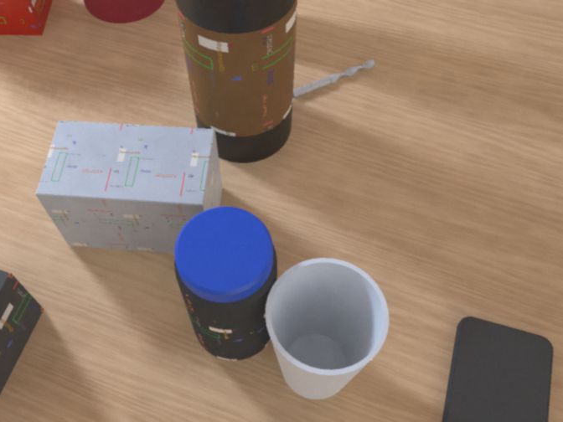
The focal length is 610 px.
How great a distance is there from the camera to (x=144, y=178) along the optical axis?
43.5cm

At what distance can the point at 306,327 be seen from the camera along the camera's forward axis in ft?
1.480

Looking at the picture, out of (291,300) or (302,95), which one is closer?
(291,300)

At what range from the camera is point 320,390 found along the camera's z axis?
1.312 feet

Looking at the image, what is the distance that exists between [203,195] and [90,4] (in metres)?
0.313

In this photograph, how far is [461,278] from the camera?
1.613ft

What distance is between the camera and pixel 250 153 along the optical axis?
1.747 feet

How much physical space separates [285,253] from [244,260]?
0.149 metres

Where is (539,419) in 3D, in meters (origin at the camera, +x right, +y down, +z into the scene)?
(0.179, 0.145, 0.430)

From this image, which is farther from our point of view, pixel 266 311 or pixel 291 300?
pixel 291 300

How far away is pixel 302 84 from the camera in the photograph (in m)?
0.590

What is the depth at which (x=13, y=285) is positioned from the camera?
41.8 centimetres

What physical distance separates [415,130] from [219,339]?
10.98 inches

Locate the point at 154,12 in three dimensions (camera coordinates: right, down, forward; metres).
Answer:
(-0.135, -0.211, 0.638)

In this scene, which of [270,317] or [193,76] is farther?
[193,76]

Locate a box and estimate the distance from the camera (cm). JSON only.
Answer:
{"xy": [128, 183], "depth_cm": 43.3}

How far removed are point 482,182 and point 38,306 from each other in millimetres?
383

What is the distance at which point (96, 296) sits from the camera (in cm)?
47.8

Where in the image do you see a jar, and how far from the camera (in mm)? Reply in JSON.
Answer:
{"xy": [226, 280], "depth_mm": 347}

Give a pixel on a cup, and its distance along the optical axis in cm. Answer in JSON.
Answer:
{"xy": [325, 324], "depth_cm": 44.7}
